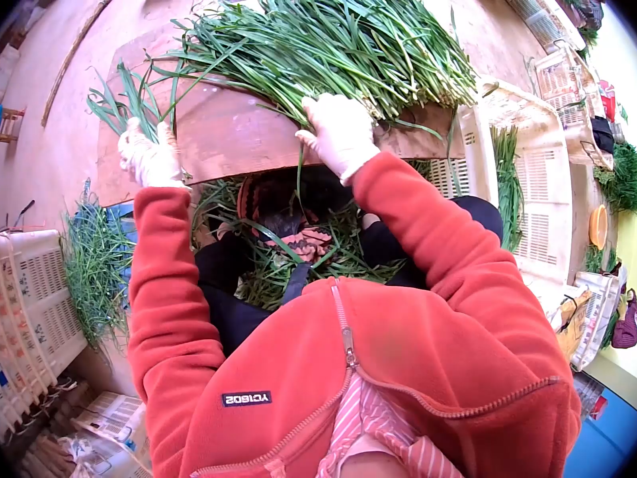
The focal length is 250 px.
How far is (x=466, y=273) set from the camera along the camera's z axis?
0.745 feet

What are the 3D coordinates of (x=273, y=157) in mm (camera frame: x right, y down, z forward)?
(-75, -136, 386)

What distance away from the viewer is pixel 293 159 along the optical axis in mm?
392

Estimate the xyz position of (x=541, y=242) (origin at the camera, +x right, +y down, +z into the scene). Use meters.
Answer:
(0.828, 0.010, 0.621)

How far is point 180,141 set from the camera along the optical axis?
0.362m

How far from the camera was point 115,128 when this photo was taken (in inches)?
13.34

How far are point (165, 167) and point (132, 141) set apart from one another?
0.084m

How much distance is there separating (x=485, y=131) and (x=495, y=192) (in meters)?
0.136

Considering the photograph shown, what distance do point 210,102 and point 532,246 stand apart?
1.099 m

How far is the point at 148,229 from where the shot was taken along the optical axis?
23.4 centimetres

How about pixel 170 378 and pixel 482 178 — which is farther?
pixel 482 178

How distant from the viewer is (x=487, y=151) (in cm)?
40.9

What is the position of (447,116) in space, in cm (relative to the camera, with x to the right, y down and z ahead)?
(26.4, -25.2, 40.4)

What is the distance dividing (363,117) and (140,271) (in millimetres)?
335

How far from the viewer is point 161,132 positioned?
0.871 ft

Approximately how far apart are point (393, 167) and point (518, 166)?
32.80 inches

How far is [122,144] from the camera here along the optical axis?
0.821 ft

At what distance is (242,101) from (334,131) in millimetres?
207

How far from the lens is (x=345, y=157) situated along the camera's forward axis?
0.934 feet
